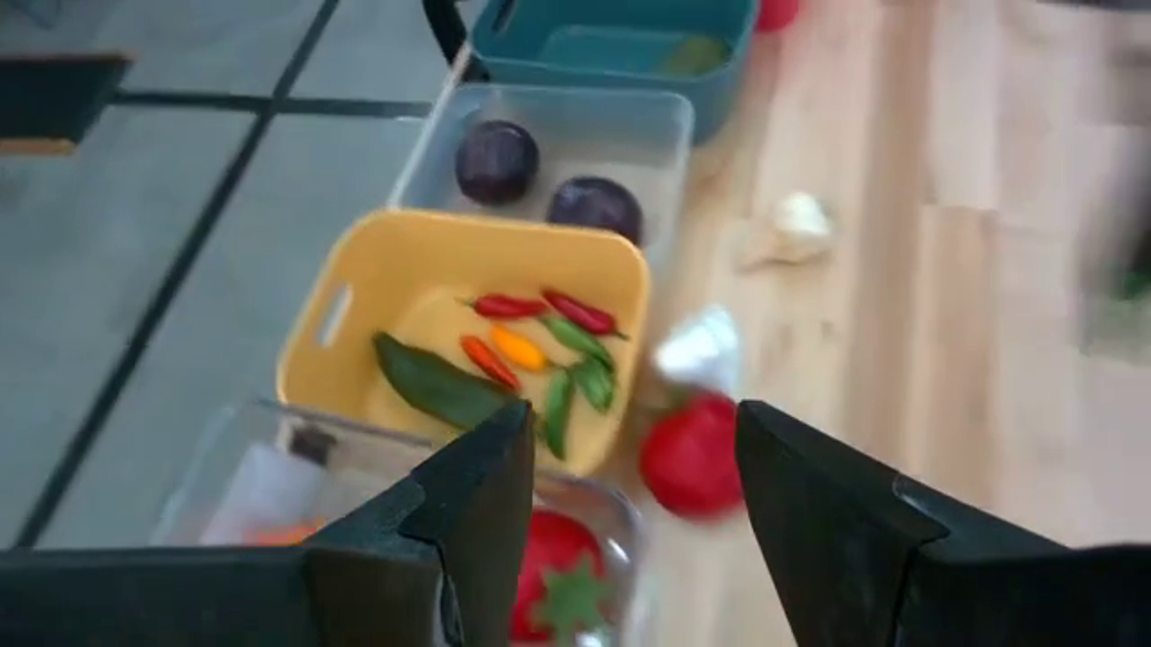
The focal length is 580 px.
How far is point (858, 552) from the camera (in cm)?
6.7
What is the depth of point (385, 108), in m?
1.781
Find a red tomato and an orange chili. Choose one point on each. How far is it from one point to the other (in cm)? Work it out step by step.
Red tomato: pixel (689, 469), depth ≈ 29.2 cm
Orange chili: pixel (481, 356), depth ≈ 39.5 cm
Gap across the image ≈ 13.3 cm
Depth gap = 39.5 - 29.2 = 10.3 cm
Distance = sqrt(gap across the image^2 + depth gap^2) = sqrt(13.3^2 + 10.3^2) = 16.8 cm
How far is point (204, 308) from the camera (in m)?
1.589
